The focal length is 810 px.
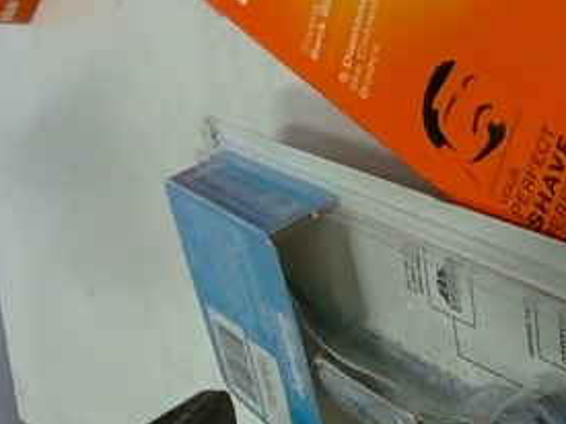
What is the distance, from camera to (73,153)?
50.4 centimetres

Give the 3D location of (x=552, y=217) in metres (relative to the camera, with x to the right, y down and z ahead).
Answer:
(0.050, 0.001, 0.146)

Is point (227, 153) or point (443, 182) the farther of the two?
point (227, 153)

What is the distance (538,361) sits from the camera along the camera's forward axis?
157 mm

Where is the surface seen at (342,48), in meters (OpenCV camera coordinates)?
(0.015, -0.040, 0.203)

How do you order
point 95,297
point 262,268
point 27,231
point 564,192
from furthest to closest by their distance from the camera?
1. point 27,231
2. point 95,297
3. point 262,268
4. point 564,192

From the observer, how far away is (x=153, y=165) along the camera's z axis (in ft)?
1.290

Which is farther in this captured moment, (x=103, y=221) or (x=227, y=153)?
(x=103, y=221)

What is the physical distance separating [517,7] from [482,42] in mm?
11

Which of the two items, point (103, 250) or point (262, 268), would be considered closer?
point (262, 268)

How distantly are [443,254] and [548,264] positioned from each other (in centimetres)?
3.3

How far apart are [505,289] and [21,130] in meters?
0.500

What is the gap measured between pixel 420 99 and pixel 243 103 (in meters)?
0.136

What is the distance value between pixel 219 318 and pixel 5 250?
0.492m

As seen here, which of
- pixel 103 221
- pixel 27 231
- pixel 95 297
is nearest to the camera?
pixel 103 221

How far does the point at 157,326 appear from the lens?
0.416 m

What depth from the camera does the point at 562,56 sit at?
141 millimetres

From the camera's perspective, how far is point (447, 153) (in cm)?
17.1

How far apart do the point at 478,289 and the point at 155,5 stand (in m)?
0.244

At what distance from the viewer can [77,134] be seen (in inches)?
19.45

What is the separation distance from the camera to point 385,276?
19.8cm

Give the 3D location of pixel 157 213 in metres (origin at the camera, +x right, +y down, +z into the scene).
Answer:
(-0.057, 0.001, 0.396)

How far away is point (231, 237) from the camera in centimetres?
22.7
